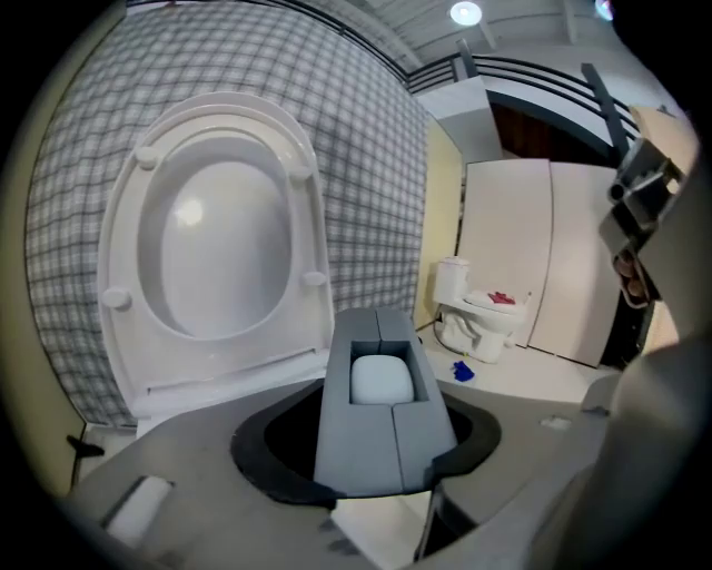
1. Give the depth of point 507,204 relative to the camera.
1. 0.62 meters 2. 1.18 meters 3. 0.33 meters
2. 1.18 meters
2. Between point 458,213 and point 261,285, what's the distance?
1. 1.83 meters 2. 3.94 meters 3. 0.85 meters 4. 8.47 meters
1. 1.83 meters
3. Tell me how far into the scene point 261,285 sits, measured from the camera.
1. 1.13 meters 2. 0.27 meters 3. 0.70 meters 4. 0.43 meters
2. 0.27 meters
